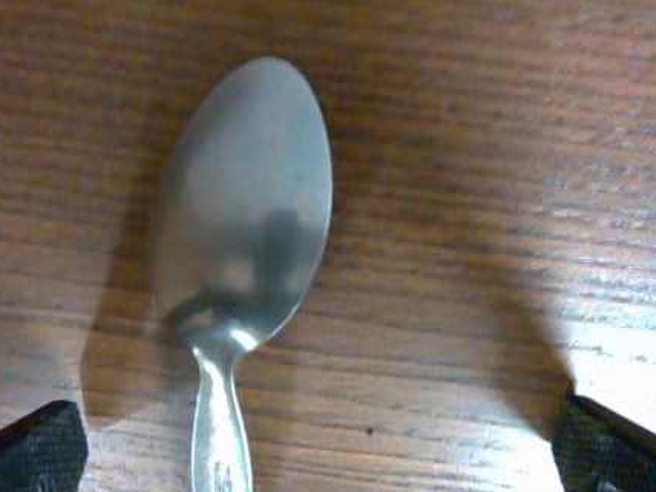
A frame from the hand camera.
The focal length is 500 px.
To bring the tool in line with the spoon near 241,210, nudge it left.
